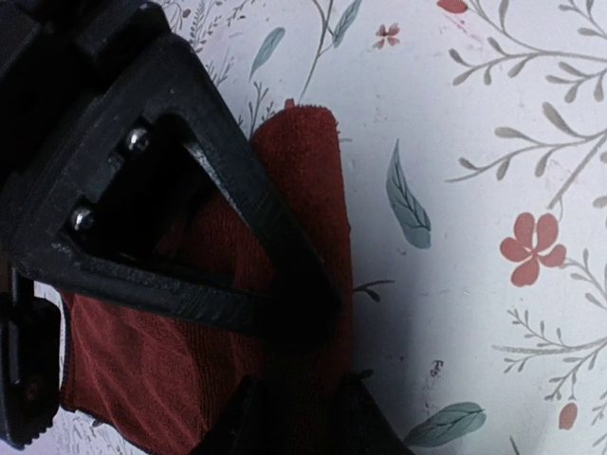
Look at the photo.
the spot at (479,279) camera depth: 3.0 inches
the spot at (528,156) camera range: 2.7 inches
line length the spot at (340,78) to the spot at (434,32): 1.4 inches
measured depth of the spot at (340,78): 4.1 inches
